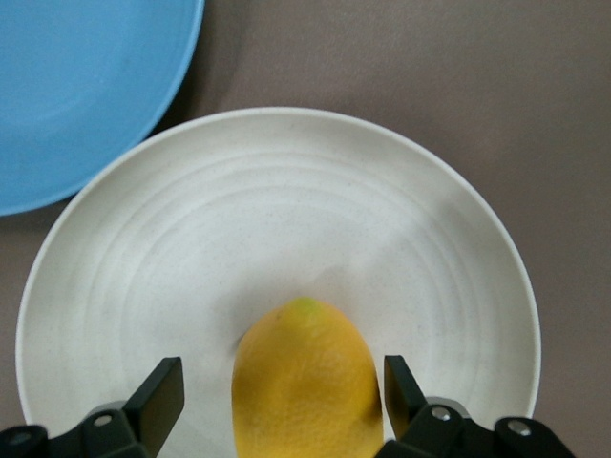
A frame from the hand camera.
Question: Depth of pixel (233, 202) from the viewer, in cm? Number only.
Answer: 16.6

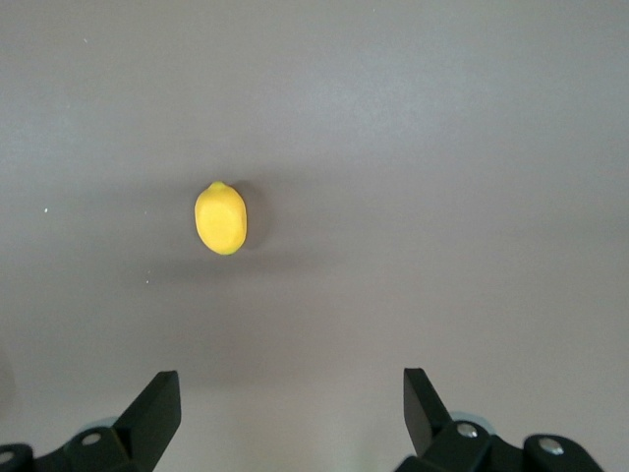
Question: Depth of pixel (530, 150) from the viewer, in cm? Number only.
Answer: 48.6

